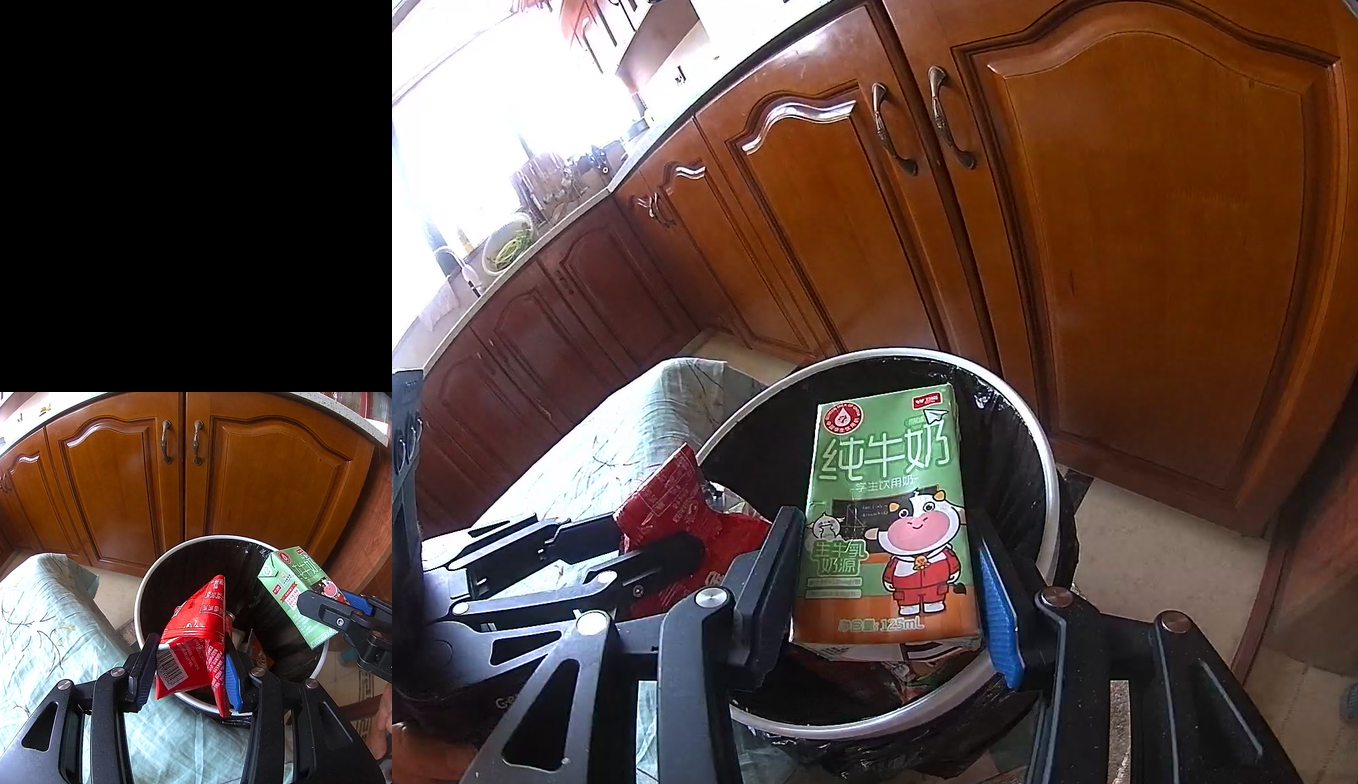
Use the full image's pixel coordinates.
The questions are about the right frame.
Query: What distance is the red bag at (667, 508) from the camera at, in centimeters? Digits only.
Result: 14.5
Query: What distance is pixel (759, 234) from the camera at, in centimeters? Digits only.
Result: 72.2
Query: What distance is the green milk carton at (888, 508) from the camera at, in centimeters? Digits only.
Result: 10.9
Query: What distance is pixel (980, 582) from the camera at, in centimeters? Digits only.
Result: 9.2
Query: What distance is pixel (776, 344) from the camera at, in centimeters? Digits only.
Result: 109.1
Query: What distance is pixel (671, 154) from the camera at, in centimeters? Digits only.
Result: 71.0
